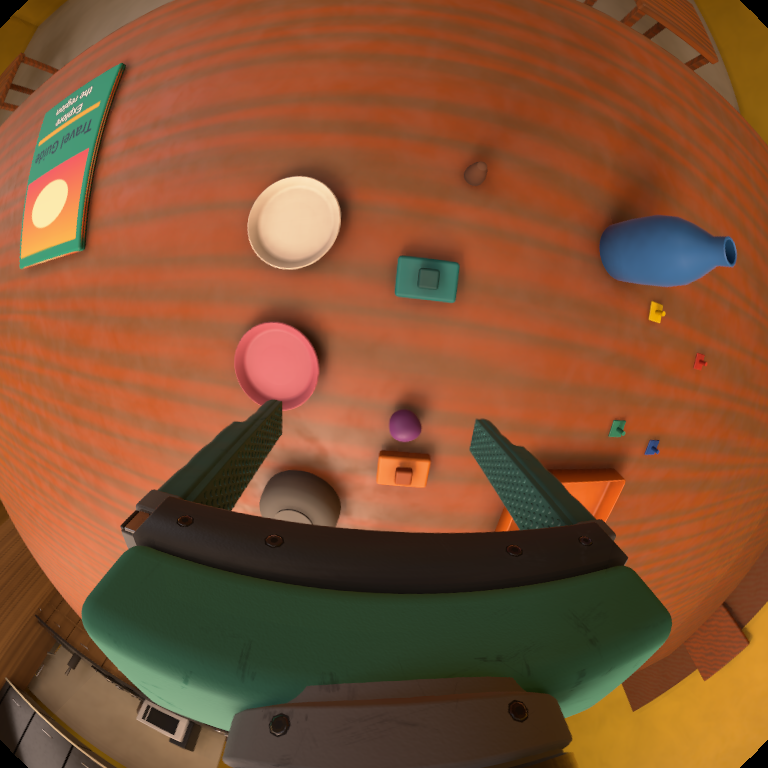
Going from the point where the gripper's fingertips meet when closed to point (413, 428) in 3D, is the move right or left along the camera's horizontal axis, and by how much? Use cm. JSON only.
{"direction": "right", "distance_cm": 3.5}

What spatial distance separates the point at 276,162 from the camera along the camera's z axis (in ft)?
0.893

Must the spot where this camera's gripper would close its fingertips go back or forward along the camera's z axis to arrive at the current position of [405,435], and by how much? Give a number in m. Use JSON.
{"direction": "forward", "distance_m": 0.122}

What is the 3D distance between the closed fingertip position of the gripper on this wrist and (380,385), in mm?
145

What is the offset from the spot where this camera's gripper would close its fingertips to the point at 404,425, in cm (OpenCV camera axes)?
(2.5, 1.5, 12.3)

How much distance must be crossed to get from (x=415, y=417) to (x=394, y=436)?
3.0 cm

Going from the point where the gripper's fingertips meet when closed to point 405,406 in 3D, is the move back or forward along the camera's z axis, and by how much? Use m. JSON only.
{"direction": "forward", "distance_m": 0.149}

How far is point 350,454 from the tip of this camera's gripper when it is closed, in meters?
0.184

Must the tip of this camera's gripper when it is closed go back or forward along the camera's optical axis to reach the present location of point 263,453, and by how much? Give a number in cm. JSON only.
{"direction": "back", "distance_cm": 4.3}

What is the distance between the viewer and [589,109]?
0.227m

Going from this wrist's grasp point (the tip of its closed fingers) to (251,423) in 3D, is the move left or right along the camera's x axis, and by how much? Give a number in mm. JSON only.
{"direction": "left", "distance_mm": 66}

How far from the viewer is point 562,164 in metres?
0.260

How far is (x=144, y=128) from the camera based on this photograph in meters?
0.242

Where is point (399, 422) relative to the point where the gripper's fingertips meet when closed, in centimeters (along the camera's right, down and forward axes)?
(2.0, 1.2, 12.5)

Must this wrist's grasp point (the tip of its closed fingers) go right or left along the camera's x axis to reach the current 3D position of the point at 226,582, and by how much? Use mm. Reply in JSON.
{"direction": "left", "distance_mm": 27}

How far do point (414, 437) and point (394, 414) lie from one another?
0.033 m

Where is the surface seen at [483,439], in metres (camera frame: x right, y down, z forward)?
(0.062, 0.034, 0.188)

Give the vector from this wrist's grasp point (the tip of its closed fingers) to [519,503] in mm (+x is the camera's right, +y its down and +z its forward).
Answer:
(66, 27, -76)

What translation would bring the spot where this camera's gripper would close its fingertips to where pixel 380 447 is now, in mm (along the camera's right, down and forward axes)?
(-1, 47, 167)

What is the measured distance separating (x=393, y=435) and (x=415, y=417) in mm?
31
